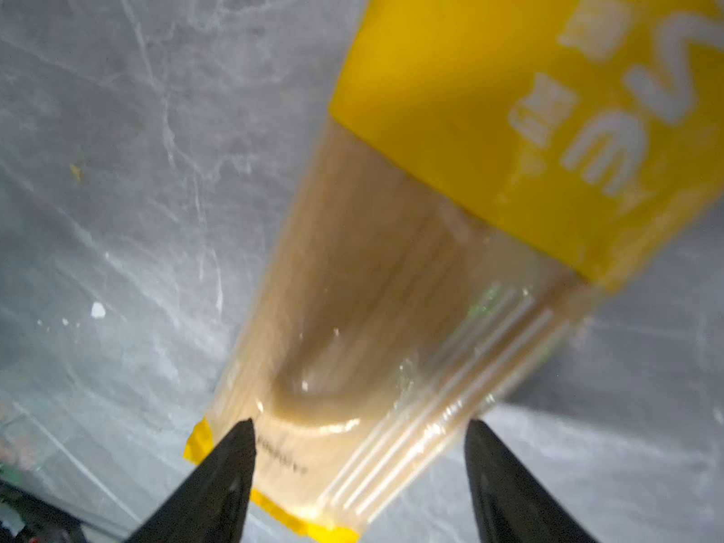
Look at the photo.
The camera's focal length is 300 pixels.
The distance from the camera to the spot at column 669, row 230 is 0.075 meters.
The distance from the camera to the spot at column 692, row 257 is 0.077 meters.
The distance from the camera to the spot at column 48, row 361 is 0.199 meters.
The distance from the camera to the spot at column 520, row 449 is 0.112 meters.
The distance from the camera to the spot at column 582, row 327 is 0.091 meters.
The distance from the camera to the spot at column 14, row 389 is 0.230 meters.
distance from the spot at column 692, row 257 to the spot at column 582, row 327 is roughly 0.030 meters
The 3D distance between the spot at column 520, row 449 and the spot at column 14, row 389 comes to 0.344 meters.
